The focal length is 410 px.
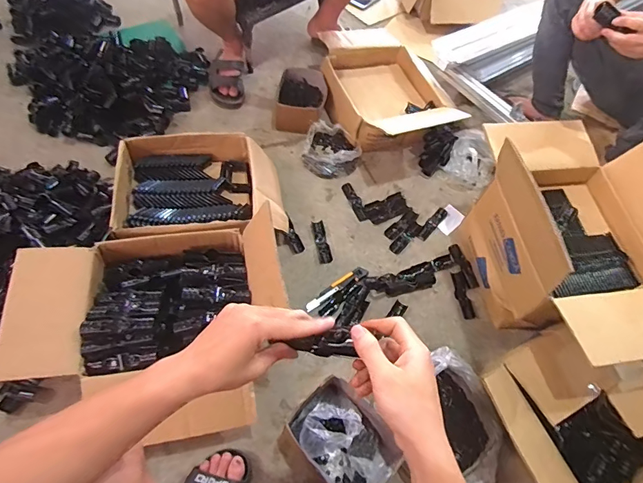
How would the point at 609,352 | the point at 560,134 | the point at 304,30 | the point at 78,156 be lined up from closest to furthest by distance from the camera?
the point at 609,352 < the point at 560,134 < the point at 78,156 < the point at 304,30

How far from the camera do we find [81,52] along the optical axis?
124.9cm

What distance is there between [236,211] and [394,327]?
663 millimetres

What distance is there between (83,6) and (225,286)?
1.237 meters

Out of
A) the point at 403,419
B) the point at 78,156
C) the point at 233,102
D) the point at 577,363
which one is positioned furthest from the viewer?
the point at 233,102

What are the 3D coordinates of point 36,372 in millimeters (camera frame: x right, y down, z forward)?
(-503, 232, 726)

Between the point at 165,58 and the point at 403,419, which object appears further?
the point at 165,58

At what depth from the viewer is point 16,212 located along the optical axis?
94.6 cm

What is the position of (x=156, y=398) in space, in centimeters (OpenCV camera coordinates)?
(-16.0, 15.2, 39.8)

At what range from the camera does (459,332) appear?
99.0 centimetres

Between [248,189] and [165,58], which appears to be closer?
[248,189]

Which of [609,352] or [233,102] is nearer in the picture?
[609,352]

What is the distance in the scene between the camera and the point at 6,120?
1194 mm

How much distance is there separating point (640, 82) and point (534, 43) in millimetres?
325

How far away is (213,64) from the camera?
1.436m

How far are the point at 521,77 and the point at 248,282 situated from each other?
50.19 inches

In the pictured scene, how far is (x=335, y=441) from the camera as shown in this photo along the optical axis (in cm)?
83.2

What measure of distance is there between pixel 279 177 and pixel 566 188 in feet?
2.387

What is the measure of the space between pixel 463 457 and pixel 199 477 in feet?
1.640

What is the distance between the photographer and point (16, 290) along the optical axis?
0.757 meters

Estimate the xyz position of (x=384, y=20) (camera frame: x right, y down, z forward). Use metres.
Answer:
(0.258, -0.903, 1.679)

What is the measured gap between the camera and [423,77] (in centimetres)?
136.6

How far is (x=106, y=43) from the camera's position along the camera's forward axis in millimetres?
1190
